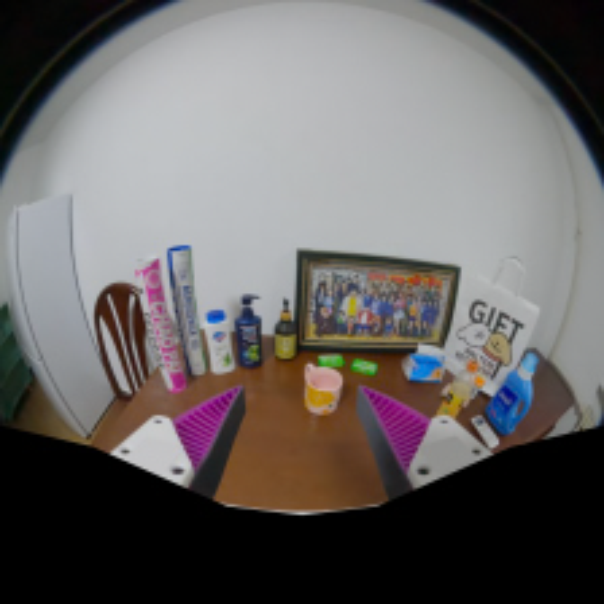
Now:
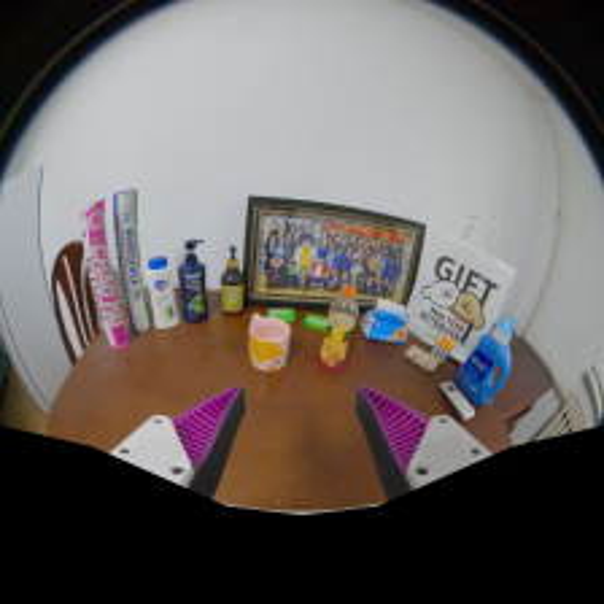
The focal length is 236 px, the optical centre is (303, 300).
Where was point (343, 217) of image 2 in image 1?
[386, 267]
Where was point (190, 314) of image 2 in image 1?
[245, 360]
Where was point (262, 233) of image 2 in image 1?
[312, 284]
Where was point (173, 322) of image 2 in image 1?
[230, 368]
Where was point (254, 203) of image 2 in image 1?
[304, 257]
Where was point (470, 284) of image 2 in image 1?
[500, 325]
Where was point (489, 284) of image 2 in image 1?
[516, 324]
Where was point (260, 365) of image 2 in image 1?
[314, 409]
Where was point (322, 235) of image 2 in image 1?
[367, 285]
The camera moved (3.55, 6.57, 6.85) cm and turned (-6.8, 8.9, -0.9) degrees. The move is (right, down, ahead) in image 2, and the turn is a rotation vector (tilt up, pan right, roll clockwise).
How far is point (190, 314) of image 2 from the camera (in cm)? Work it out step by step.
Same point in image 1: (245, 360)
Lens distortion: too large to triangulate
Estimated depth ≈ 63.4 cm
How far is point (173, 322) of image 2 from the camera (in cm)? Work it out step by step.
Same point in image 1: (230, 368)
Lens distortion: too large to triangulate
Estimated depth ≈ 61.7 cm
